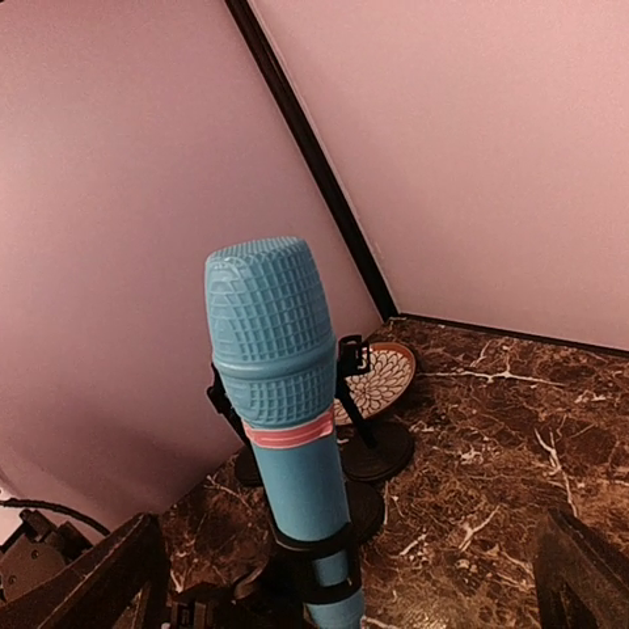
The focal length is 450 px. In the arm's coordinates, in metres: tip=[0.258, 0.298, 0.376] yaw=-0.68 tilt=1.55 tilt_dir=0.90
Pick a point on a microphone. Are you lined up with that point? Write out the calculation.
Microphone: pixel (273, 340)
Where the gripper would land if lowered straight down: below the picture
Error right in the picture ≈ -0.016 m
Error up in the picture ≈ 0.063 m
Picture right, in the arm's axes = (cos(yaw), sin(yaw)) = (cos(-0.68), sin(-0.68)) = (0.778, -0.629)
Picture up, in the arm's axes = (-sin(yaw), cos(yaw)) = (0.629, 0.778)
Move = error right × picture right + error up × picture up = -0.016 × (0.778, -0.629) + 0.063 × (0.629, 0.778) = (0.027, 0.059) m
New position = tip + move = (0.258, 0.298) + (0.027, 0.059) = (0.285, 0.357) m
Length of the move = √(0.027² + 0.059²) = 0.065 m
Lined up (within 0.02 m)? 0.065 ≥ 0.02, so no
